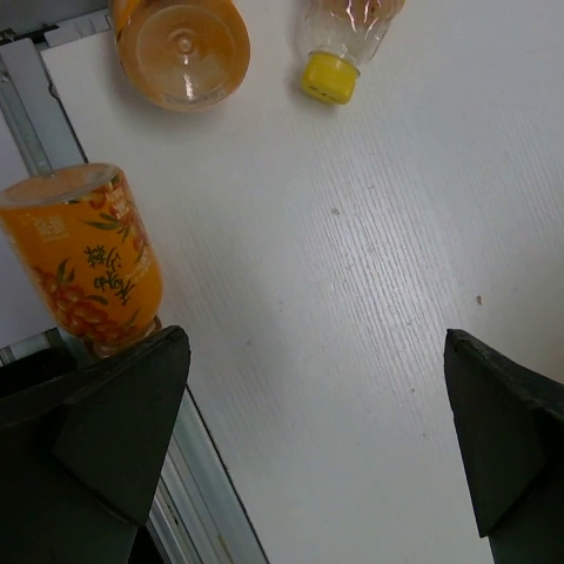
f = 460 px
the yellow cap at (x=330, y=76) real width:
31 mm.
sensor-to-yellow cap at (x=330, y=76) distance:
271 mm.
the orange bottle at (x=183, y=49) camera range:
225 mm.
